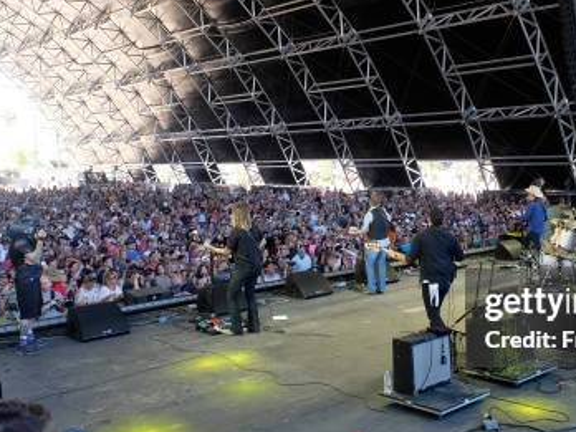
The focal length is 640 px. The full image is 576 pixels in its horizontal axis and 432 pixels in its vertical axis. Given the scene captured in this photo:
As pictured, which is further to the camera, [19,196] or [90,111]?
[90,111]

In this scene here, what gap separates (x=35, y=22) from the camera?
41.8m

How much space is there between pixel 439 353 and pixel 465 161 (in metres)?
20.9

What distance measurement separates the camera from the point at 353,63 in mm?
26810

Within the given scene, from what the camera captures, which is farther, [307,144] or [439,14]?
[307,144]

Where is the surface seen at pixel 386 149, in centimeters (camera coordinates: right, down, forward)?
(448, -301, 2850)

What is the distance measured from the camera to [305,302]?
1075 centimetres

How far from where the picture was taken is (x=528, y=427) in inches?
203

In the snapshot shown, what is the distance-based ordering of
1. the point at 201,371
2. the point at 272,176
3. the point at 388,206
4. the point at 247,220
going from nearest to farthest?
1. the point at 201,371
2. the point at 247,220
3. the point at 388,206
4. the point at 272,176

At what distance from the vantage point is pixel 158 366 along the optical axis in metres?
7.65

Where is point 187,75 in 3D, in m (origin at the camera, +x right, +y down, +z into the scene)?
(-5.21, -7.48, 34.66)

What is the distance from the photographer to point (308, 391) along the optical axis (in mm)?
6443

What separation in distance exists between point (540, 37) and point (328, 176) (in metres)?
15.0

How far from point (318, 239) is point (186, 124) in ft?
82.2

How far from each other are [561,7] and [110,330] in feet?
39.1

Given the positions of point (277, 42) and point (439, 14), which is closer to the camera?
point (439, 14)

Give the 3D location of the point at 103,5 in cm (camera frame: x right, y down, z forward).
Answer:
(-970, -1122, 3537)

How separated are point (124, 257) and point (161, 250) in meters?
0.97

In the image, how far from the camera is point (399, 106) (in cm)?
2613

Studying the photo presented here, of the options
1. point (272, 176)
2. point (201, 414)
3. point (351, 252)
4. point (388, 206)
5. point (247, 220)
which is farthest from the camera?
point (272, 176)

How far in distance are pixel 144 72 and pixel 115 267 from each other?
27.0 metres

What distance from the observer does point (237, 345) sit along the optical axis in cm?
838

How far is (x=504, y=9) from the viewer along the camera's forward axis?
2023 centimetres
